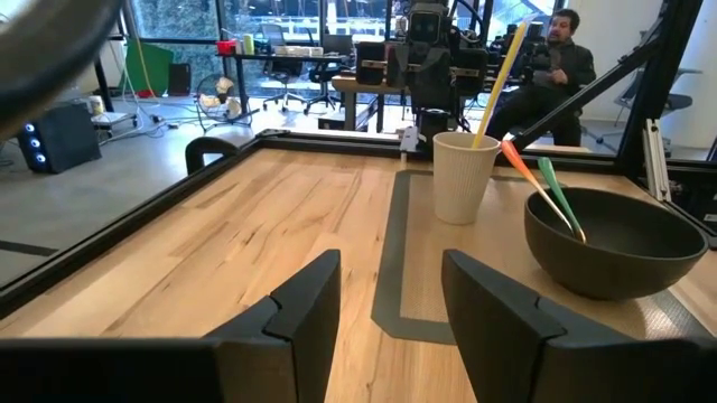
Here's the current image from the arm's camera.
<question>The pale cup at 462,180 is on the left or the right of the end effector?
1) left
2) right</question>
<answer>2) right</answer>
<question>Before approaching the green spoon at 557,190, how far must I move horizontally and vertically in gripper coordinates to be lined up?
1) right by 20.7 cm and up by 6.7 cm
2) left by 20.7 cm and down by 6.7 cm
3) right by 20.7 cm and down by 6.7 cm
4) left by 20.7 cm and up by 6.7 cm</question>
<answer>3) right by 20.7 cm and down by 6.7 cm</answer>
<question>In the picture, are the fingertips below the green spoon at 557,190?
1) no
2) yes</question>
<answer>2) yes</answer>
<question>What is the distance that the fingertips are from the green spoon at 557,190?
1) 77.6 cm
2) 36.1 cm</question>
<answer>2) 36.1 cm</answer>
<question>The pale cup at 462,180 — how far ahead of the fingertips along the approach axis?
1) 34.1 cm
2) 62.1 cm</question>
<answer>1) 34.1 cm</answer>
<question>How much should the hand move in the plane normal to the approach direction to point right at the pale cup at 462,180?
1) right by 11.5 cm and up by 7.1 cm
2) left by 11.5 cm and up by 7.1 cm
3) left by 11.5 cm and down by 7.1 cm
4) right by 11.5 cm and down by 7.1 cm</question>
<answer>4) right by 11.5 cm and down by 7.1 cm</answer>
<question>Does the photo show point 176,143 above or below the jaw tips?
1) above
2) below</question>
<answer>1) above</answer>
